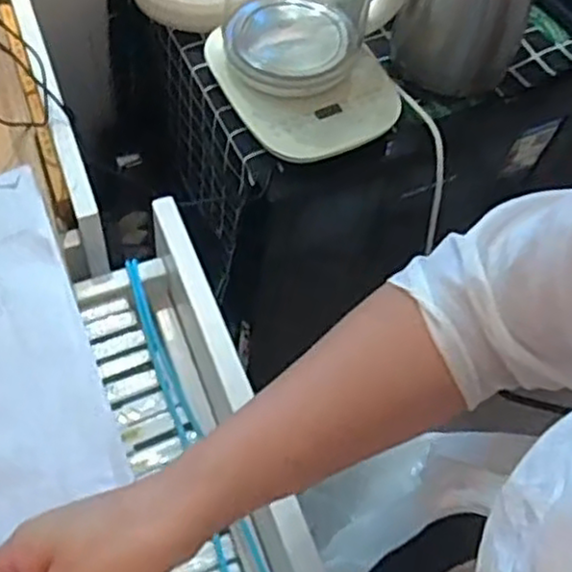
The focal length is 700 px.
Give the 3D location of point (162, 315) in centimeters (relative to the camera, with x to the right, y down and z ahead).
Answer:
(-11.7, 2.7, 66.3)

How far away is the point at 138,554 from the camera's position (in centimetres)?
34.1

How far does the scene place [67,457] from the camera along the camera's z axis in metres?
0.443

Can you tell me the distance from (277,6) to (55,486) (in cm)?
56.5

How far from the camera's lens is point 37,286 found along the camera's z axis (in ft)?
1.592

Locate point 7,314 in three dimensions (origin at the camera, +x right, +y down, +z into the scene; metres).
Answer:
(-0.195, 0.020, 0.477)

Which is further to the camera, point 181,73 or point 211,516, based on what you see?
point 181,73

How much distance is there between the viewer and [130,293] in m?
0.638

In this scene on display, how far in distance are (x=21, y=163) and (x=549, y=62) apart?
0.629m

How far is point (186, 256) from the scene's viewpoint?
1.900 ft

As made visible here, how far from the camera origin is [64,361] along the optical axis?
46.3 centimetres

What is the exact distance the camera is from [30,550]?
0.340 metres

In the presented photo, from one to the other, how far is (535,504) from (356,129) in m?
0.543

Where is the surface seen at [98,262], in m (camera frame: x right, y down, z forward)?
(-0.176, -0.021, 0.643)

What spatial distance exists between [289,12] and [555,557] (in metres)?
0.660

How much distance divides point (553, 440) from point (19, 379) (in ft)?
1.058

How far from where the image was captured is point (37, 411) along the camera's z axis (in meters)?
0.449

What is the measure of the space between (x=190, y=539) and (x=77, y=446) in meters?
0.130

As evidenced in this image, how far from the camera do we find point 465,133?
0.871 m
